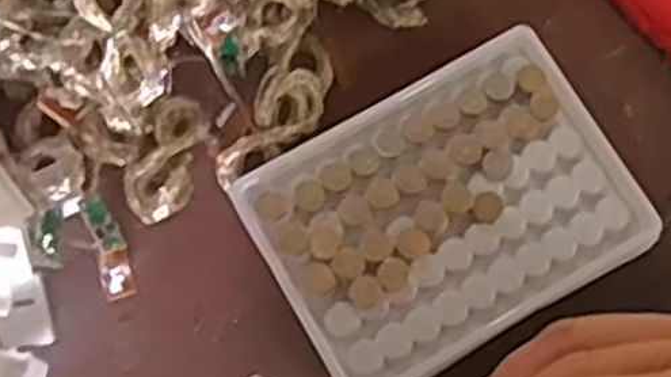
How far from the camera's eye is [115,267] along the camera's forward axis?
36.1 cm

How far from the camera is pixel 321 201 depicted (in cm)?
35.2

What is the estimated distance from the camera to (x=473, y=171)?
1.170 feet

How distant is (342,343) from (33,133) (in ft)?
0.476

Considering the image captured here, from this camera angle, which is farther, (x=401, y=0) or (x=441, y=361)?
(x=401, y=0)

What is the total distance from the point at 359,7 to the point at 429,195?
0.084 metres

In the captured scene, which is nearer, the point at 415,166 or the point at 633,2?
the point at 415,166

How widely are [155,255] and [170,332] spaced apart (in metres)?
0.030

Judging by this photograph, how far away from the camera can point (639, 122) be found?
38.3 centimetres

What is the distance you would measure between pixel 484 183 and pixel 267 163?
0.263 ft

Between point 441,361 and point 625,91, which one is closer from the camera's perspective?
point 441,361

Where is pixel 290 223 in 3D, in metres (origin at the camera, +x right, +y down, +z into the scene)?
(-0.016, 0.012, 0.350)

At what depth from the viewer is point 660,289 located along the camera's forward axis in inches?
14.39

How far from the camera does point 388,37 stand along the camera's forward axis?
1.278 ft

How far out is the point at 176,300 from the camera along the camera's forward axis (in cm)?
36.9

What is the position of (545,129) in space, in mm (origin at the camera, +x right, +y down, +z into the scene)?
(78, -22, 362)

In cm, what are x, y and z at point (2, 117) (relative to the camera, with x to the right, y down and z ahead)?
(-12.8, -2.7, 38.2)

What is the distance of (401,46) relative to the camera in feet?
1.281

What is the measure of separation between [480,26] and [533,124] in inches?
2.10

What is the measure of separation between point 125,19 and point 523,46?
0.148m

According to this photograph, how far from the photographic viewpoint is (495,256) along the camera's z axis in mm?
350
